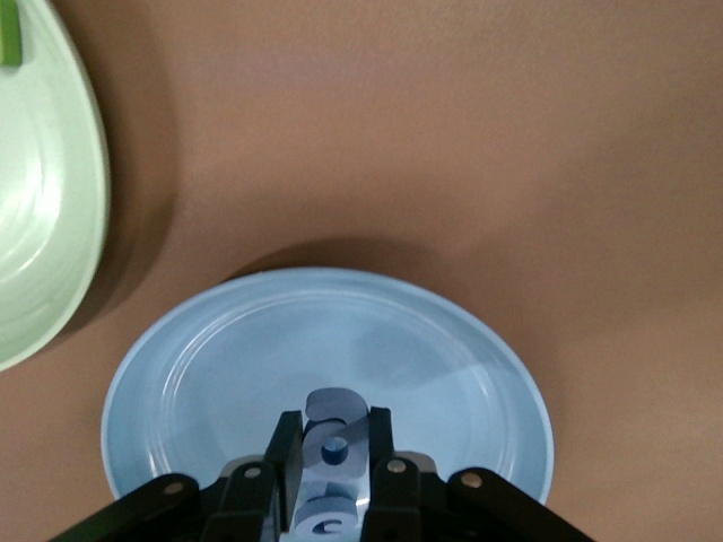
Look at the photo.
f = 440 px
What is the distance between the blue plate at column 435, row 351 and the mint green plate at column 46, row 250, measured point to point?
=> I'd say 16.5 cm.
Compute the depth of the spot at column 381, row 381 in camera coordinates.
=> I'd say 19.8 cm.
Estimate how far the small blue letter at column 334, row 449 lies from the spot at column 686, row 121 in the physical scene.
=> Approximately 17.7 cm.
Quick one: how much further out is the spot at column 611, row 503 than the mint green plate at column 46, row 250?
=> 5.4 cm behind.
